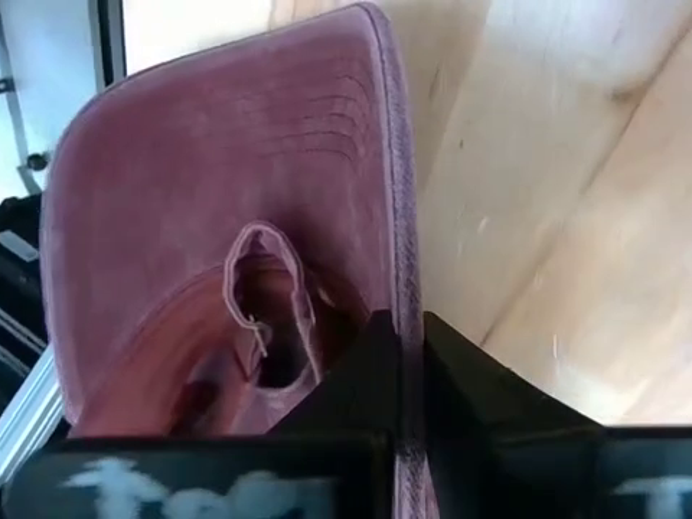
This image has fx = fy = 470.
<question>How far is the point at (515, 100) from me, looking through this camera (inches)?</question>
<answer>It's about 5.0 in away.</answer>
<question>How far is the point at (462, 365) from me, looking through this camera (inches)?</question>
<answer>It's about 3.1 in away.</answer>
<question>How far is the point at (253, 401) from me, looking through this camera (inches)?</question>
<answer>It's about 6.3 in away.</answer>
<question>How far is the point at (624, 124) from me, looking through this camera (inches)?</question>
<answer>It's about 4.5 in away.</answer>
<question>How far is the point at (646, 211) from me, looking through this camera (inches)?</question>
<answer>It's about 4.7 in away.</answer>
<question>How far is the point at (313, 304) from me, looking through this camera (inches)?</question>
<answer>It's about 6.2 in away.</answer>
